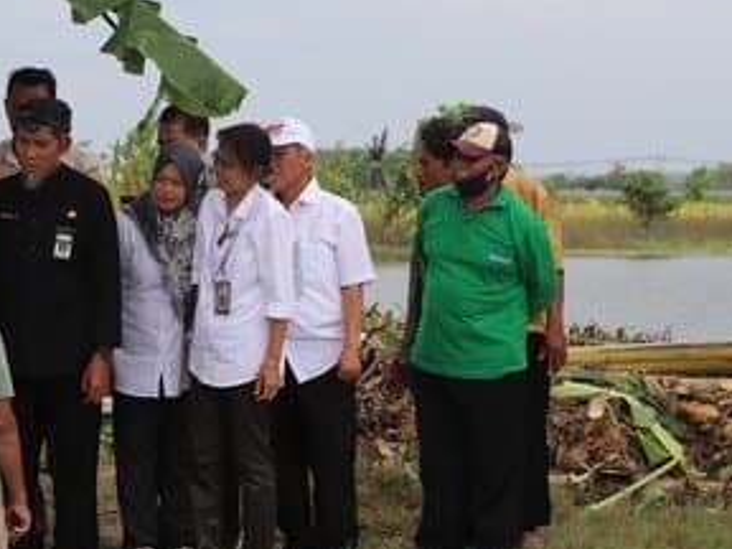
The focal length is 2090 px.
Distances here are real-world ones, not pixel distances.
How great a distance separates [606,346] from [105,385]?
4006 mm

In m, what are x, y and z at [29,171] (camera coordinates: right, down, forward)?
(-1.15, -0.35, 7.07)

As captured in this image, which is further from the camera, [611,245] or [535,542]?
[611,245]

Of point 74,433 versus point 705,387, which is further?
point 705,387

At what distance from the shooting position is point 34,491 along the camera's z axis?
293 inches

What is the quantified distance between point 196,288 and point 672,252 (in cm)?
4257

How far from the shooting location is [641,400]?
9.64 metres

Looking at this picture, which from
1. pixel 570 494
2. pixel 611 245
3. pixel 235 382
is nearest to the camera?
pixel 235 382

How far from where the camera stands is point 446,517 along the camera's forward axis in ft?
25.5

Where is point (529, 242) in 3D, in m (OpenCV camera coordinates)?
(0.59, -0.11, 7.53)

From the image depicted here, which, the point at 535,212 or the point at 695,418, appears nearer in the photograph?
the point at 535,212

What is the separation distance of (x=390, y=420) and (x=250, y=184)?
2824 millimetres

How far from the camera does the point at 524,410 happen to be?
7744mm

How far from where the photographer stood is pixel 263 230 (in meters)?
7.23

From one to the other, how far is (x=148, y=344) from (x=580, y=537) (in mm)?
1946

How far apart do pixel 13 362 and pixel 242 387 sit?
796mm

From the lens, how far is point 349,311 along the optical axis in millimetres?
7526

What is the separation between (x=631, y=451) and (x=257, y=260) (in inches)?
109

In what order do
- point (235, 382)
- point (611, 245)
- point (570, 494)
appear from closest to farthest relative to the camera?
point (235, 382) → point (570, 494) → point (611, 245)

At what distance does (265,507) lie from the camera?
7313mm

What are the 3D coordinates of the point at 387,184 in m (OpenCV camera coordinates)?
(0.33, -1.39, 32.21)

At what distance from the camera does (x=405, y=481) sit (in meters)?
8.94

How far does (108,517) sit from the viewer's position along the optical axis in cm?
855
